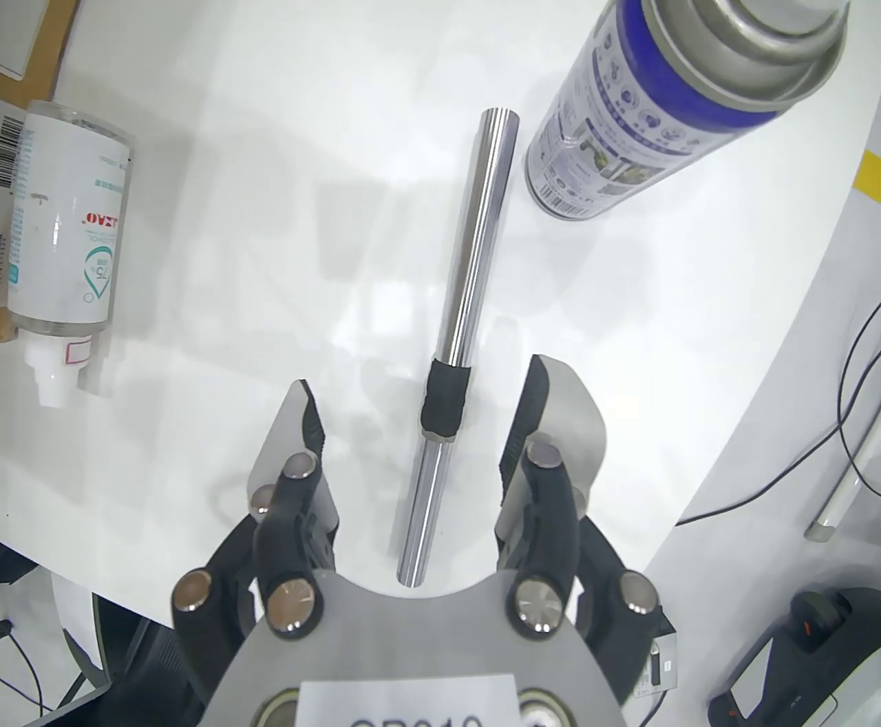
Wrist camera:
[request] camera to the spray can distance pls
(A) 31 mm
(B) 62 mm
[reply] B
[request] Width of the metal rod please.
[reply] 16 mm
[request] Length of the metal rod (longest side)?
(A) 105 mm
(B) 502 mm
(C) 229 mm
[reply] C
[request] Camera-to-metal rod range?
(A) 139 mm
(B) 76 mm
(C) 459 mm
(D) 252 mm
[reply] A
